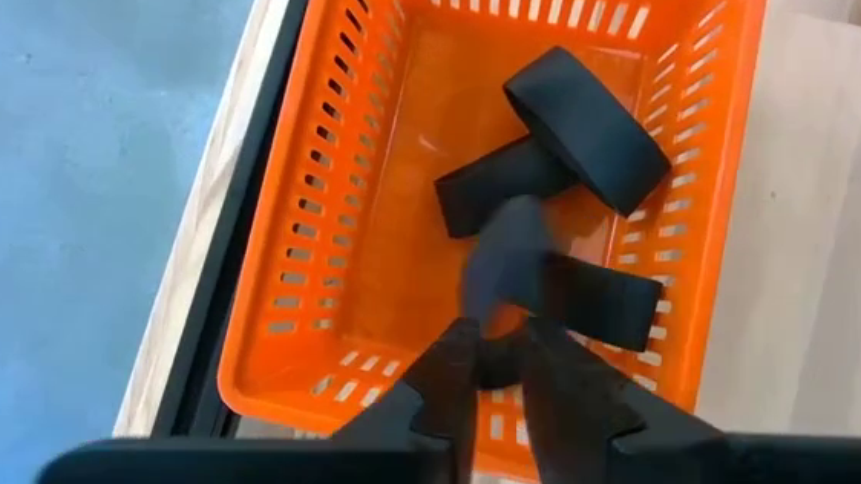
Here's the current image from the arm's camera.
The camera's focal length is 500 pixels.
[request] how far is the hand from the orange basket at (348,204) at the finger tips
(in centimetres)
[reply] 7.6 centimetres
